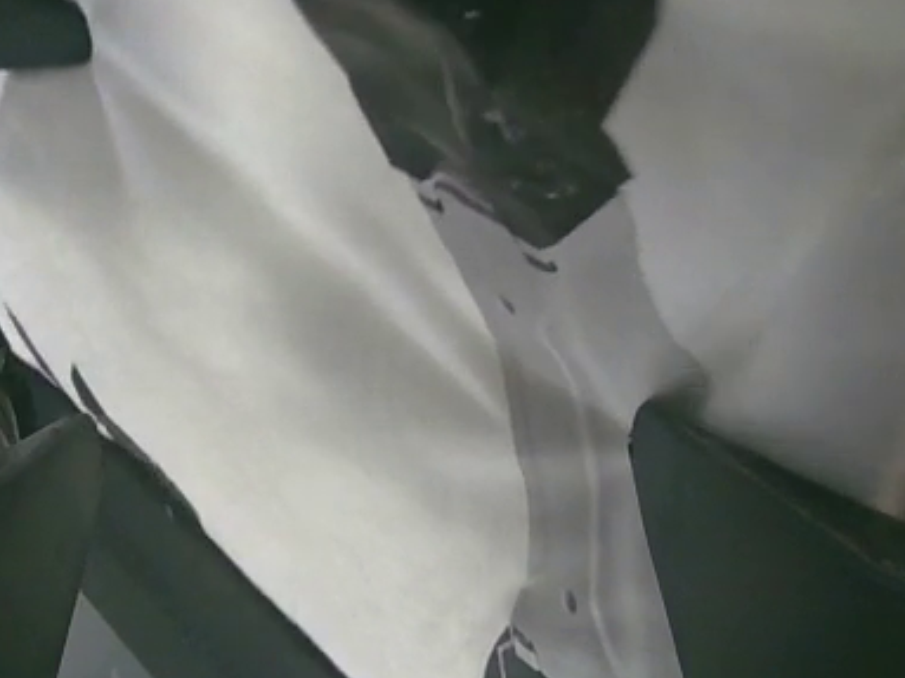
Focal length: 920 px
I want to know how far the cloth near [868, 128] is from the camera. ~3.9 inches
Check: the cloth near [868, 128] lies to the left of the end effector? Answer yes or no. no
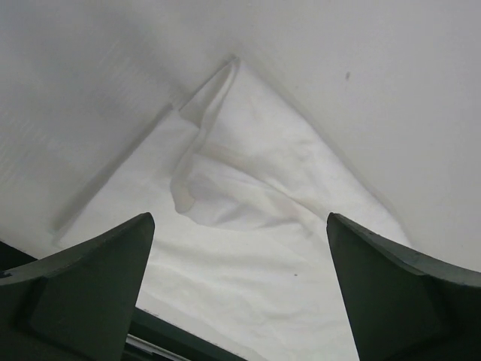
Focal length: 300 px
I want to know how far the cloth near [239, 183] is from the camera. ~9.7 inches
